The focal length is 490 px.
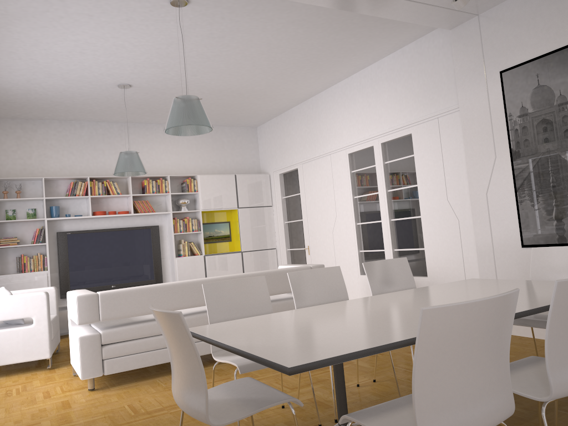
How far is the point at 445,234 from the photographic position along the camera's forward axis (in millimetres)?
5898

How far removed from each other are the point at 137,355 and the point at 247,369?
2032mm

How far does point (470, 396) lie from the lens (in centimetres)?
165

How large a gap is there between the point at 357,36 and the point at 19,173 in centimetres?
573

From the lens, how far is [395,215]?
670cm

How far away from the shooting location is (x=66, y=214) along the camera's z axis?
7942 mm

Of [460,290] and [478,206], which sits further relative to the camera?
[478,206]

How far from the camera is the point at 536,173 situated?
4656 millimetres

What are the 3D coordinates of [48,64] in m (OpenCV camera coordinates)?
(-2.81, -1.65, 5.86)

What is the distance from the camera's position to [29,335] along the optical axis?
206 inches

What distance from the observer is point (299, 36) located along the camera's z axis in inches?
225

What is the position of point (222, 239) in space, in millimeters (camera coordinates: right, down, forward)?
(-1179, 699, 9377)

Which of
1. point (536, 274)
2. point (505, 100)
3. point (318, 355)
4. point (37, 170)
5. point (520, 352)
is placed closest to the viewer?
point (318, 355)

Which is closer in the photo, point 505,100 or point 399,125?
point 505,100

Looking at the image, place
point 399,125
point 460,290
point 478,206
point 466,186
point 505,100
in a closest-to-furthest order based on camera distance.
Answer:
point 460,290 → point 505,100 → point 478,206 → point 466,186 → point 399,125

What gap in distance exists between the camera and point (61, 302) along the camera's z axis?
792 cm

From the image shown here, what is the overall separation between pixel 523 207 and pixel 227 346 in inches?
145

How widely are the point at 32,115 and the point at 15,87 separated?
53.7 inches

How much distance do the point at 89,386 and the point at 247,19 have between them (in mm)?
3875

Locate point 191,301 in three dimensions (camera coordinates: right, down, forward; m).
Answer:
(-0.90, 0.96, 4.77)

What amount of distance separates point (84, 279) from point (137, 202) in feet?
5.03

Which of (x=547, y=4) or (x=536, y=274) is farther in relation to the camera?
(x=547, y=4)

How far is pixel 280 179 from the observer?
9.38 metres
